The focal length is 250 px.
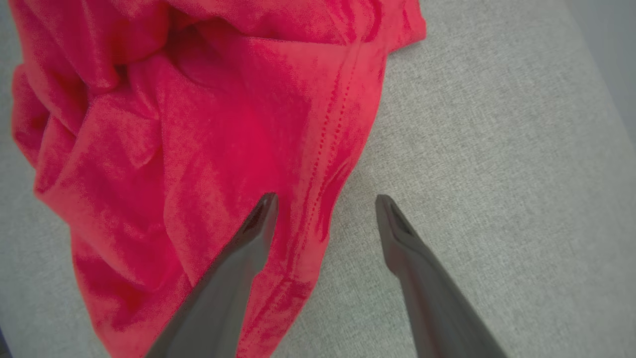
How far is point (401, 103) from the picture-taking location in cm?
14.2

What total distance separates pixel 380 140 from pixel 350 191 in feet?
0.113

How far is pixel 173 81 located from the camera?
4.83 inches

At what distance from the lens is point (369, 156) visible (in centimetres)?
13.9

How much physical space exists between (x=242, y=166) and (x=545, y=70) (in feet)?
0.668

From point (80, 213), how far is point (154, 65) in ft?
0.275

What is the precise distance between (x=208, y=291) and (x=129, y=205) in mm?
96

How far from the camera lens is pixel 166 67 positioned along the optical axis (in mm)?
123

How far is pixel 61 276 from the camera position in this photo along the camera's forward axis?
0.456 ft

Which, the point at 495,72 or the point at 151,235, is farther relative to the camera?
the point at 495,72

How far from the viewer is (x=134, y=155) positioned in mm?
124

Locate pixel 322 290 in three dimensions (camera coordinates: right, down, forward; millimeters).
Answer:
(3, 62, 135)

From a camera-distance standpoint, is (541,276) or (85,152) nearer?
(85,152)

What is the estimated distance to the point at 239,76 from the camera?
12.7 cm

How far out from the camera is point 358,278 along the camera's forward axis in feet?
0.445

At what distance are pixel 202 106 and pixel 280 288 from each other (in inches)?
4.10

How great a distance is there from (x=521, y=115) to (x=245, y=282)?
0.600ft

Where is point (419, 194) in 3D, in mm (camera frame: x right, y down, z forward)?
(59, 9, 140)

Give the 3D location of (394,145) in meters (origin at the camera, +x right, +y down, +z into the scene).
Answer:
(0.045, -0.019, 0.141)

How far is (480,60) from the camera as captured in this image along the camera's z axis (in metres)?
0.149
